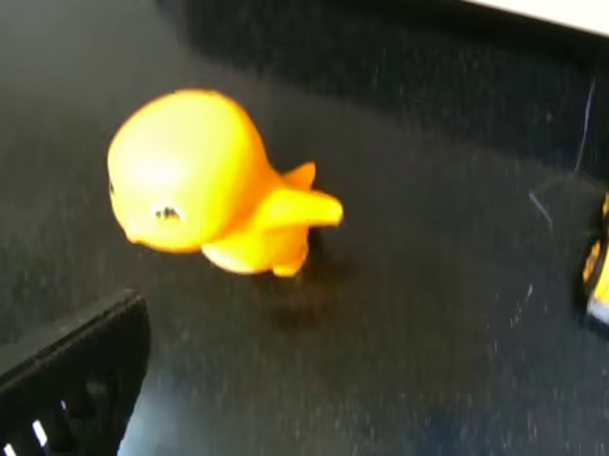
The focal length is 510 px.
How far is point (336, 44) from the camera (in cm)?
38.9
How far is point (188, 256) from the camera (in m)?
0.323
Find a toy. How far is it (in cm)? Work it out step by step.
Position in the image: (203, 197)
Endpoints: (169, 251), (260, 137)
Size in pixels = sqrt((260 - 169)^2 + (251 - 137)^2) = 146 px
Actual size ≈ 6.1 cm
Depth = focal length * actual size / size in pixels = 510 * 6.1 / 146 = 21.3 cm
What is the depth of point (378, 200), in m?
0.325
